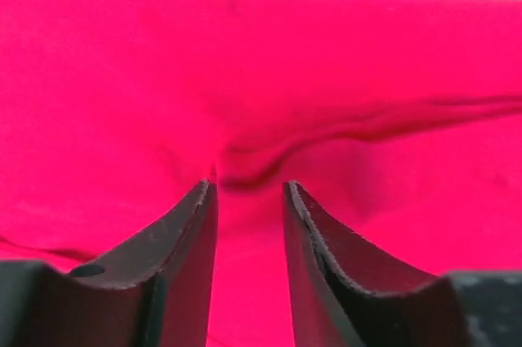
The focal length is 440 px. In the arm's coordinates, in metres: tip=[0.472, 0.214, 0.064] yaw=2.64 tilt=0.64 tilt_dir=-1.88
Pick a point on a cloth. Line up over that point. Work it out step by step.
Cloth: at (62, 103)
Where the gripper would land: (262, 158)
Offset right in the picture ≈ -0.090 m
Offset up in the picture ≈ 0.023 m
Picture right, in the arm's axes = (cos(yaw), sin(yaw)) = (cos(2.64), sin(2.64)) = (-0.877, 0.481)
Picture up, in the arm's axes = (-sin(yaw), cos(yaw)) = (-0.481, -0.877)
Move = offset right × picture right + offset up × picture up = -0.090 × (-0.877, 0.481) + 0.023 × (-0.481, -0.877) = (0.068, -0.063) m
Goal = tip + move = (0.472, 0.214) + (0.068, -0.063) = (0.540, 0.151) m
Length of the move = √(0.068² + (-0.063)²) = 0.093 m
Lined up already (within 0.02 m)? 0.093 ≥ 0.02, so no
